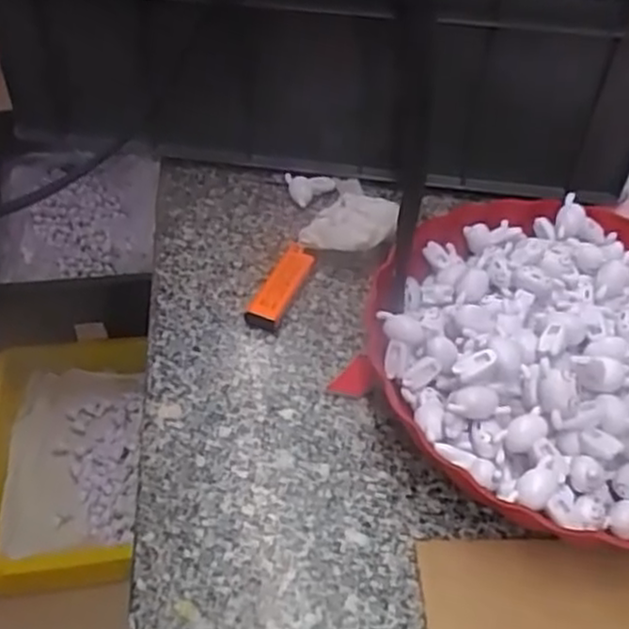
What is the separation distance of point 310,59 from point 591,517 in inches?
13.93

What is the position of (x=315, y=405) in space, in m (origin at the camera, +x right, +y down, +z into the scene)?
(0.000, 0.055, 0.454)

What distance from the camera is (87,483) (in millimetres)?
1208

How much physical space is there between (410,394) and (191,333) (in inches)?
6.02

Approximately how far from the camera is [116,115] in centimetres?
61.0

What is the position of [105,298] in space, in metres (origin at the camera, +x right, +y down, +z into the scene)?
(-0.368, -0.028, 1.295)

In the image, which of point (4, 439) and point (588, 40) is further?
point (4, 439)

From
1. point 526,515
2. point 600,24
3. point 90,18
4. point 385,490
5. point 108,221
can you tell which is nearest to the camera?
point 526,515

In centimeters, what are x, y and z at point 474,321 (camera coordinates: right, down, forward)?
(9.4, 0.4, 44.4)

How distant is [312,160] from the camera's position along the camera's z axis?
2.007 feet

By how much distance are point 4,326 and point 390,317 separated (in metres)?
1.010

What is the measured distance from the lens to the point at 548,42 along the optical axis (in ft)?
1.619

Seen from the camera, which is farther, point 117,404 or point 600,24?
point 117,404

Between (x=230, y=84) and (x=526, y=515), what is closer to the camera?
(x=526, y=515)

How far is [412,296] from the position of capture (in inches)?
18.62

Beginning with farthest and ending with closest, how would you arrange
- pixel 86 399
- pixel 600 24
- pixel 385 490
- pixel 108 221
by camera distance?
pixel 108 221, pixel 86 399, pixel 600 24, pixel 385 490

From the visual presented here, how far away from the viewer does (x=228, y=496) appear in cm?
41.0

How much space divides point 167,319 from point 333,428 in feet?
0.456

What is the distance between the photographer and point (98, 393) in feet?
4.353

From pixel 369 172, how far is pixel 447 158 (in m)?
0.063

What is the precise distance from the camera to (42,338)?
4.285 feet

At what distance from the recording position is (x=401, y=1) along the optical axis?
484mm

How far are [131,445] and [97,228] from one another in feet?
2.028
